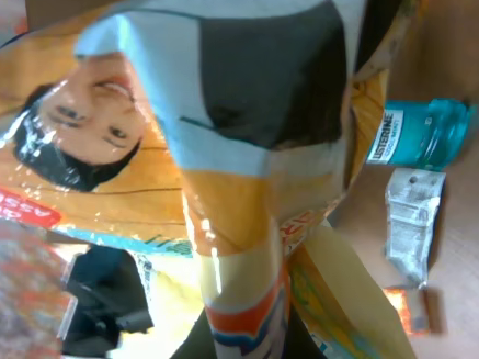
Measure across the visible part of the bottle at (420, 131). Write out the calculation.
Physical size ~ 7.0 cm
Edges: (417, 167), (424, 104)
Size in pixels = sqrt((424 - 417)**2 + (167 - 104)**2) = 63 px
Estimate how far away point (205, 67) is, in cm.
5.9
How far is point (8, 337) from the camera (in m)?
2.85
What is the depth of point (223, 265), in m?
0.06
